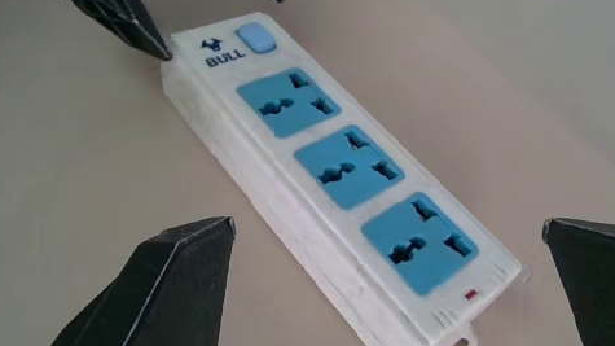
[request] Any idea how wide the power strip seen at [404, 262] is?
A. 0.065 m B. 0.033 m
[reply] A. 0.065 m
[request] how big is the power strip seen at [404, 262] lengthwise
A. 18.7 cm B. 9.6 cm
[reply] A. 18.7 cm
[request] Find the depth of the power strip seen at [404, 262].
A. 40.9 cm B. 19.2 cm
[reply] B. 19.2 cm
